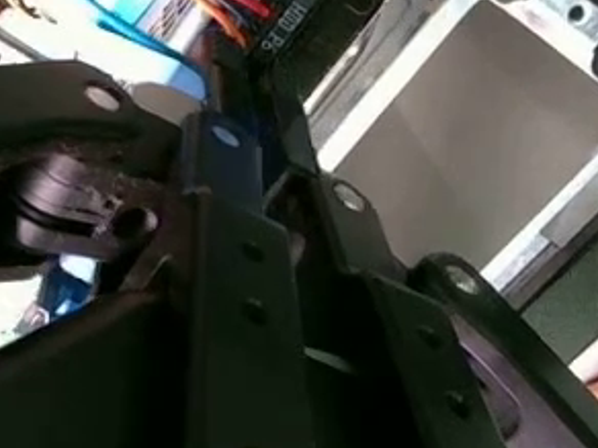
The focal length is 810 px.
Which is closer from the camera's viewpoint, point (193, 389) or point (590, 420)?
point (193, 389)

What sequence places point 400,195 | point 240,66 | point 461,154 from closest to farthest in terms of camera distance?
1. point 240,66
2. point 461,154
3. point 400,195

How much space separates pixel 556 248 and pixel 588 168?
0.02 meters

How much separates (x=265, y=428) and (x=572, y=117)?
15.0 cm

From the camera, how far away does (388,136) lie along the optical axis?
11.69 inches

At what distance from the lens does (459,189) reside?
0.24m

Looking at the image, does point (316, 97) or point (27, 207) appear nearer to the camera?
point (27, 207)

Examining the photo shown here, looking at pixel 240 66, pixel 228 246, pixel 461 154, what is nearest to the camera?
pixel 228 246

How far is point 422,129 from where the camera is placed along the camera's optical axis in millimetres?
275

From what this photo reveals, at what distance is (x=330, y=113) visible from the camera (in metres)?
0.17

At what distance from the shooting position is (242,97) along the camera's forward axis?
0.14 meters

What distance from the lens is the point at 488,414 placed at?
93 mm

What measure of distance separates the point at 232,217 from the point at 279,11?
0.214 ft

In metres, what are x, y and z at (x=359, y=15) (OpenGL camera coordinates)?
(0.012, 0.041, -0.158)

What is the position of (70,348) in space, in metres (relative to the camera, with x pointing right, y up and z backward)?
(-0.022, -0.012, -0.079)

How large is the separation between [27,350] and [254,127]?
69mm

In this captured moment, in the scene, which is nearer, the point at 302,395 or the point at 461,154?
the point at 302,395

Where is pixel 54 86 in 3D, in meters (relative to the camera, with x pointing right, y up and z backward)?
(-0.033, 0.018, -0.105)

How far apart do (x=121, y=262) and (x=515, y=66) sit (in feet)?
0.54

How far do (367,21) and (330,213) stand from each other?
54mm

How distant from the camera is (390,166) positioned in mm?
283

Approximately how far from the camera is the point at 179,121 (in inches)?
4.96

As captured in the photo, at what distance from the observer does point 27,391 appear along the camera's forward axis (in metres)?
0.07
